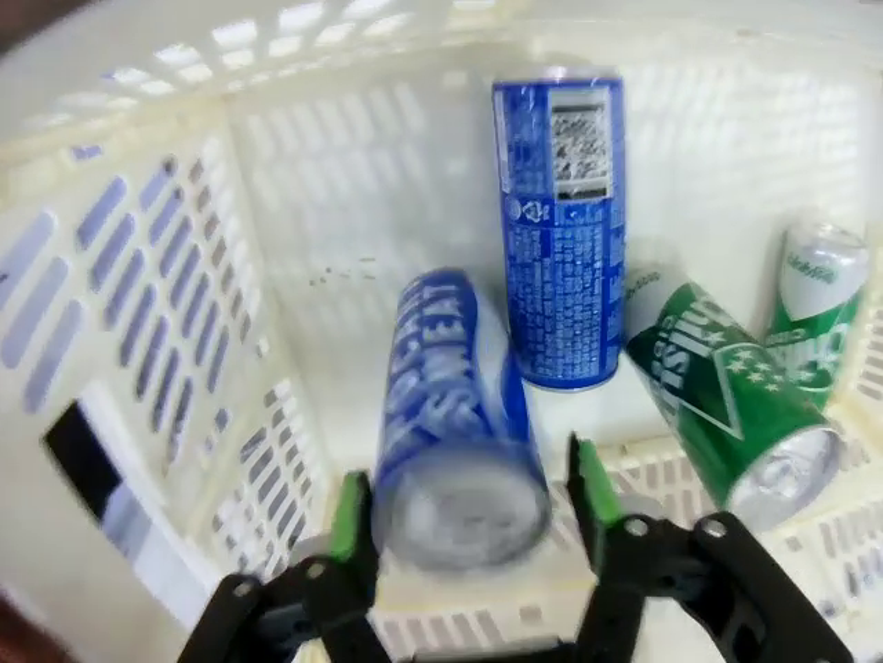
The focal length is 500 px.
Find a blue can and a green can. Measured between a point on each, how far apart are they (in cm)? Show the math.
Blue can: at (559, 127), depth ≈ 15.7 cm
Green can: at (825, 261), depth ≈ 19.8 cm
Offset across the image ≈ 15.4 cm
Depth offset = 19.8 - 15.7 = 4.1 cm
Distance = √(offset across the image² + depth offset²) = √(15.4² + 4.1²) = 15.9 cm
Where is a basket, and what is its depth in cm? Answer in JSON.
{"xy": [235, 176], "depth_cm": 20.1}
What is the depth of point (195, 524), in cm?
14.5
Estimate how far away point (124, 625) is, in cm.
9.4
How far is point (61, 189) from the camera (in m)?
0.094
